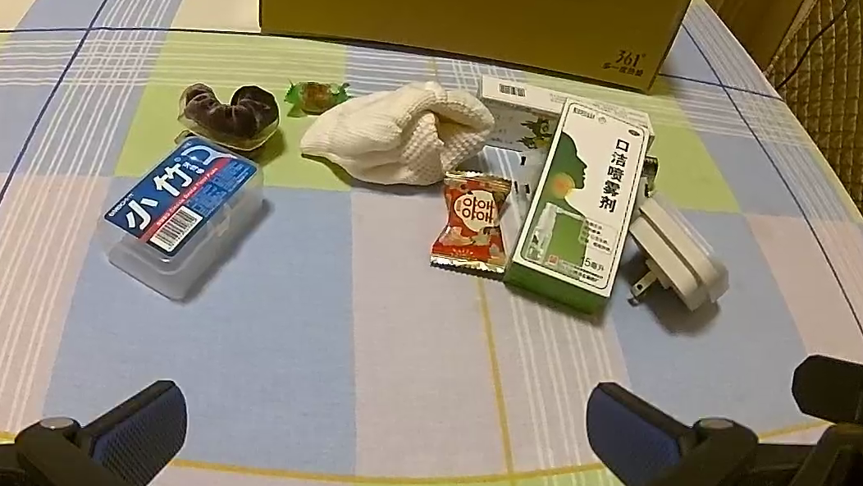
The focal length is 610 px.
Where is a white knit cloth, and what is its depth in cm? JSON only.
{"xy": [410, 134], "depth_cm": 34.7}
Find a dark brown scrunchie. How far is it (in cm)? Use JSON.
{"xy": [237, 119], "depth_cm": 34.3}
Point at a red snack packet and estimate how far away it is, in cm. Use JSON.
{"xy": [469, 241], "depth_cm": 33.7}
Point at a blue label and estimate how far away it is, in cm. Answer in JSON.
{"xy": [173, 201], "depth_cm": 29.8}
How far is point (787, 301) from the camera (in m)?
0.357
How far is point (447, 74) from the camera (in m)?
0.464
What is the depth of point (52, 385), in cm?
25.5
